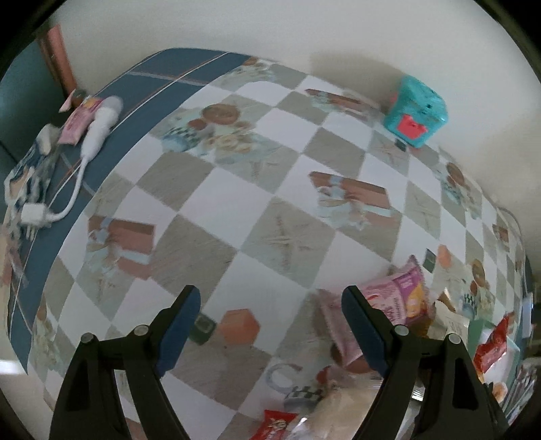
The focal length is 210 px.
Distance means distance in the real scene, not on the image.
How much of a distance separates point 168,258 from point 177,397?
4.83 inches

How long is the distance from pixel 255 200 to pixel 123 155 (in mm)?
176

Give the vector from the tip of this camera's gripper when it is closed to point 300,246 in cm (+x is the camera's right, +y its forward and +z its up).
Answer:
(2.6, 4.6, 2.3)

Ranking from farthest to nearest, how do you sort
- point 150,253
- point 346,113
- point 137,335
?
1. point 346,113
2. point 150,253
3. point 137,335

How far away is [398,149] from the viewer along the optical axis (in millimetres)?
241

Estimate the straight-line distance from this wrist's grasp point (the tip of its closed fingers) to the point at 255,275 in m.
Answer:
0.036

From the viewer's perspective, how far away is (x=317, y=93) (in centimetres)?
26.3

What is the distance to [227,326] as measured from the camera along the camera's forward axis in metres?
0.148

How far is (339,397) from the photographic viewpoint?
131 millimetres

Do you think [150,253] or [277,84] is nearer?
[150,253]

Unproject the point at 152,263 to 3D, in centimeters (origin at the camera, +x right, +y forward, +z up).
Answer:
(-10.2, 15.8, -2.7)

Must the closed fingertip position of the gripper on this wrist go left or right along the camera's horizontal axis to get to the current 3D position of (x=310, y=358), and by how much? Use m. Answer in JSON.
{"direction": "right", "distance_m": 0.034}

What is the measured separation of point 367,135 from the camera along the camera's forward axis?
24.0 cm

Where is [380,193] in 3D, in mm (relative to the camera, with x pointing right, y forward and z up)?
(124, 206, 44)

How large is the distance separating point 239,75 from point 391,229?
0.316 metres

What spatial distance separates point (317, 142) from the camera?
0.222m

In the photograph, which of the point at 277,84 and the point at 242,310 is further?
the point at 277,84

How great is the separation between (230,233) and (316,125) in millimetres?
175

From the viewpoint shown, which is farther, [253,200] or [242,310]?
[253,200]

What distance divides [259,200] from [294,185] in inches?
1.51

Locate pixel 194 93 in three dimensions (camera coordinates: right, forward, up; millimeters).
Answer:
(-111, 241, 205)

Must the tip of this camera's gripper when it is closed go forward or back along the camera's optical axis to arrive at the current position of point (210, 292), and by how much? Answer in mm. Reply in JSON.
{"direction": "forward", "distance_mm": 25}

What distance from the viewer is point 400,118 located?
220 mm

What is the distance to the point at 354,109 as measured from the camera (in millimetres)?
260

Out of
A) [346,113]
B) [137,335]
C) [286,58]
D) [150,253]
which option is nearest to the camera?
[137,335]

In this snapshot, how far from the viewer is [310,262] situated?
172mm

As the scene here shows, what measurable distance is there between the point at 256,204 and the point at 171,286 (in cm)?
10.3
